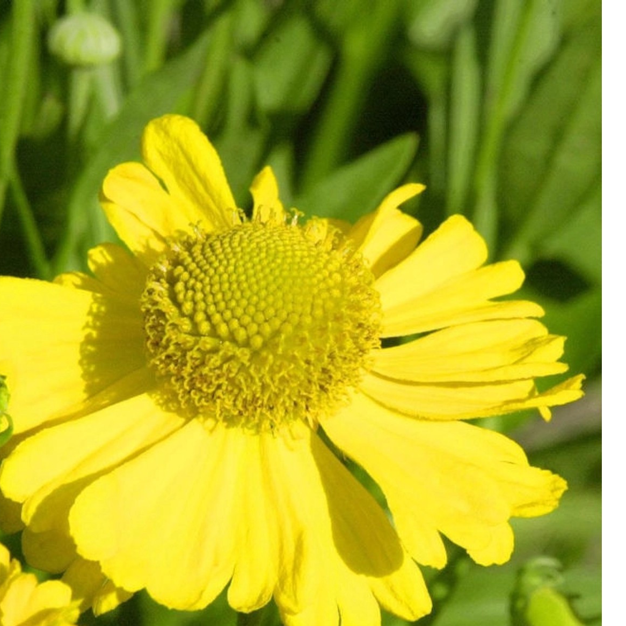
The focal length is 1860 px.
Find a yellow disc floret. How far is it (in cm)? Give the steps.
Location: (260, 322)
Opposite edges: (147, 340), (379, 304)
Apparent size = √((379 − 147)² + (340 − 304)²) = 235 px
True size ≈ 1.9 cm
Depth = focal length × true size ÷ apparent size = 1860 × 1.9 ÷ 235 = 15.0 cm
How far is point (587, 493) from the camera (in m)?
0.196
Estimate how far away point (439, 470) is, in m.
0.149
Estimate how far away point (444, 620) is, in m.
0.191
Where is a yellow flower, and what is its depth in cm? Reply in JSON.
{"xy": [265, 400], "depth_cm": 15.0}
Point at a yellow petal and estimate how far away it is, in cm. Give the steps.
Location: (443, 472)
Opposite edges: (322, 421), (547, 510)
Apparent size = √((547 − 322)² + (510 − 421)²) = 242 px
True size ≈ 1.9 cm
Depth = focal length × true size ÷ apparent size = 1860 × 1.9 ÷ 242 = 14.6 cm
